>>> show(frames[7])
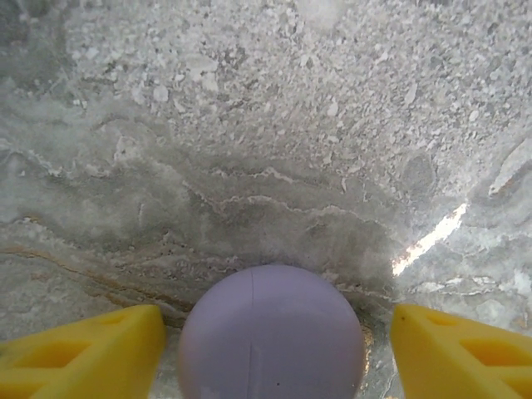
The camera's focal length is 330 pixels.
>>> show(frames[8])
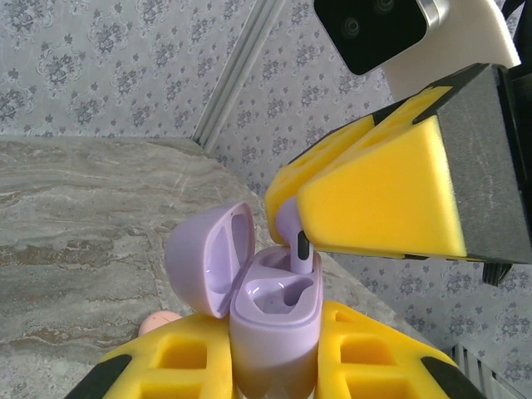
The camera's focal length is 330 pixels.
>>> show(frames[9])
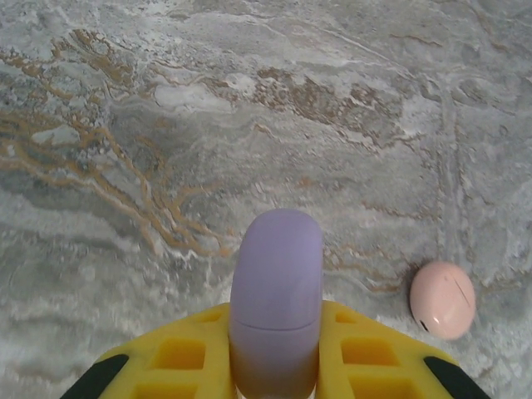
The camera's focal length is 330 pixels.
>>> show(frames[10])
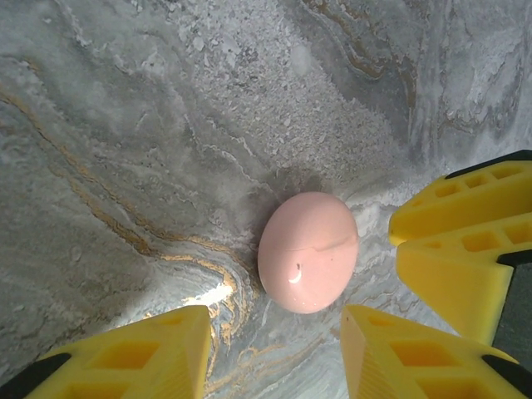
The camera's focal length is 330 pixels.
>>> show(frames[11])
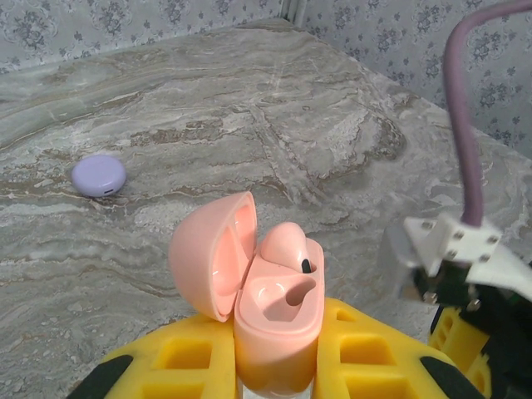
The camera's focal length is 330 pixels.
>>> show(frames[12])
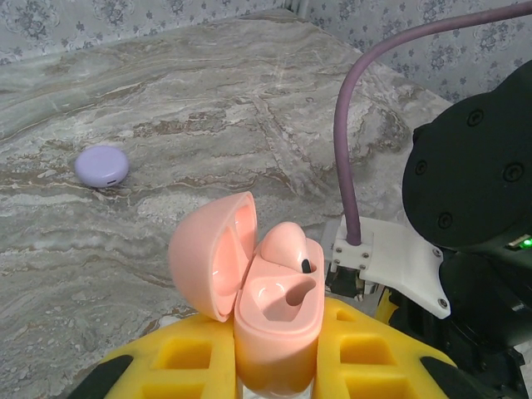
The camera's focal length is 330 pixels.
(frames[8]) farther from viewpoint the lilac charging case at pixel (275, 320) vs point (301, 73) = point (301, 73)
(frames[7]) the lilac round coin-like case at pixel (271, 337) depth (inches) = 3.3
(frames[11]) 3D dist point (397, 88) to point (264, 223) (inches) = 16.8
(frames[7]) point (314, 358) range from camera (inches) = 3.3
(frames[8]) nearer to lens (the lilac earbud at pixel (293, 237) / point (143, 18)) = lilac earbud at pixel (293, 237)
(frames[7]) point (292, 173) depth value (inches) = 3.6
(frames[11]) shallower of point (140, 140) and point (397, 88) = point (140, 140)
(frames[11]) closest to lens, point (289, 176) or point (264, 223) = point (264, 223)
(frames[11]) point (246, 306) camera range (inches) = 2.9
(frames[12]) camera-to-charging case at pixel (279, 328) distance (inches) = 2.6
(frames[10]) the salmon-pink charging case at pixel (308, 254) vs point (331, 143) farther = point (331, 143)
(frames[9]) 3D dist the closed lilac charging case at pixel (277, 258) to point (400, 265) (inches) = 6.9
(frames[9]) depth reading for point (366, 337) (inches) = 2.7
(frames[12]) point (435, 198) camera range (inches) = 4.9
